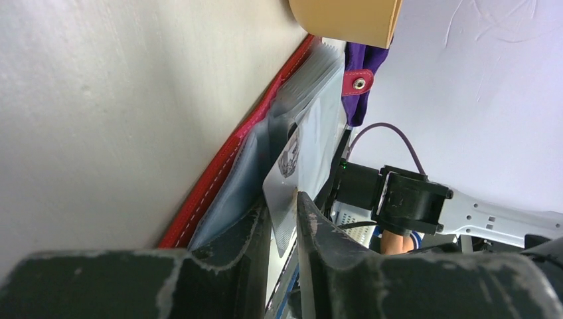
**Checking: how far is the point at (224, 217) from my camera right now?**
About 9.7 cm.

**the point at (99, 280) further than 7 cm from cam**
No.

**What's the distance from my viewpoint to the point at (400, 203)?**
About 37.5 cm.

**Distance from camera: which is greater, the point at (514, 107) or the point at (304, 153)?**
The point at (514, 107).

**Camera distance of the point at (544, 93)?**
About 53.5 cm.

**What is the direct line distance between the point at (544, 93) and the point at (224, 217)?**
About 68.6 cm.

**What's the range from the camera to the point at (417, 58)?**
About 58.1 cm.

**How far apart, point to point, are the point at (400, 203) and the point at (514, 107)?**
About 39.7 cm.

